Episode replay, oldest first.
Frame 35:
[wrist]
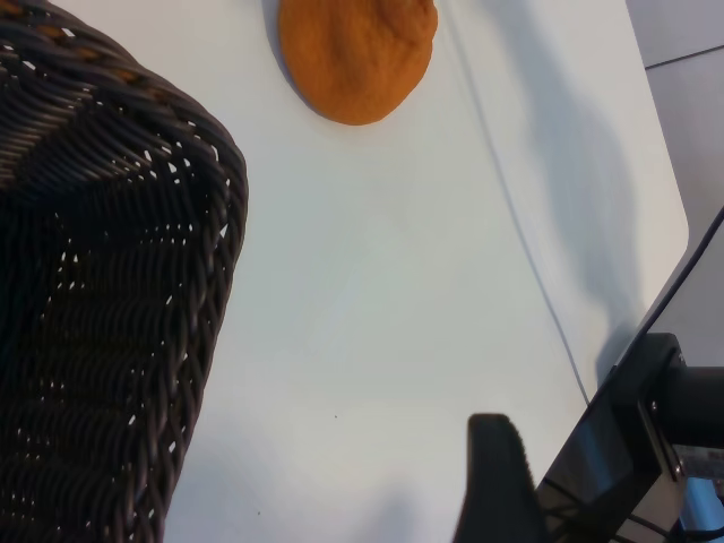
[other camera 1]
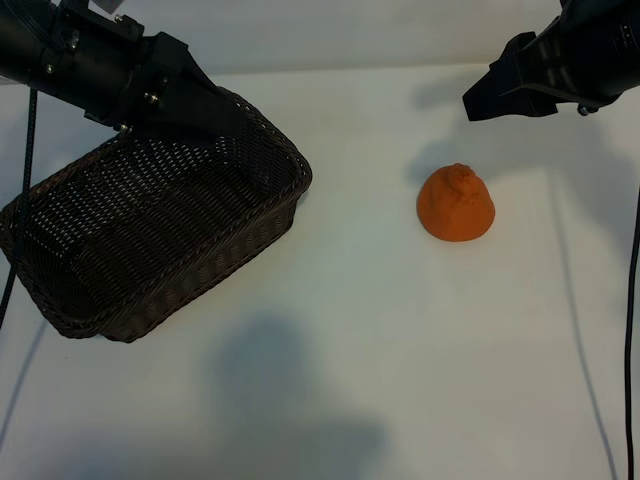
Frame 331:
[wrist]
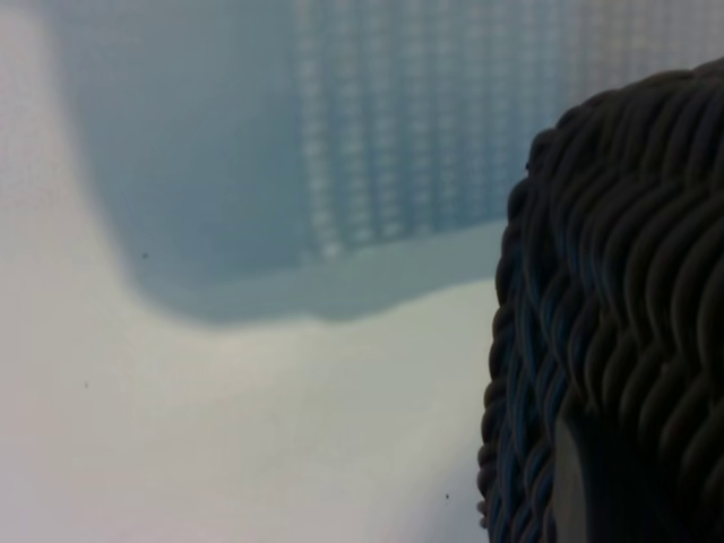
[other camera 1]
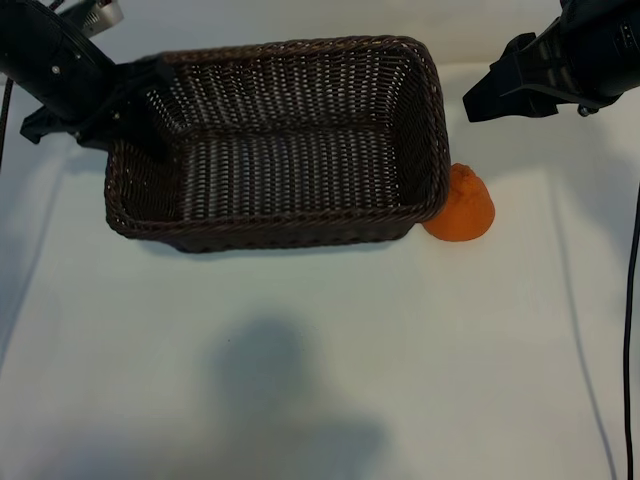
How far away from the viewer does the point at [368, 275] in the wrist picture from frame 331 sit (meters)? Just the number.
0.247
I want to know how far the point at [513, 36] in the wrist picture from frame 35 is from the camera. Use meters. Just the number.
0.498
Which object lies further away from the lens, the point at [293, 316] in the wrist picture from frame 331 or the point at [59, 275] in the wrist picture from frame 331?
point at [293, 316] in the wrist picture from frame 331
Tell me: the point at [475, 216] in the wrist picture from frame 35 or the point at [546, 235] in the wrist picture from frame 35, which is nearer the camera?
point at [475, 216] in the wrist picture from frame 35
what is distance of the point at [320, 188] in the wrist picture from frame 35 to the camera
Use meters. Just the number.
0.341
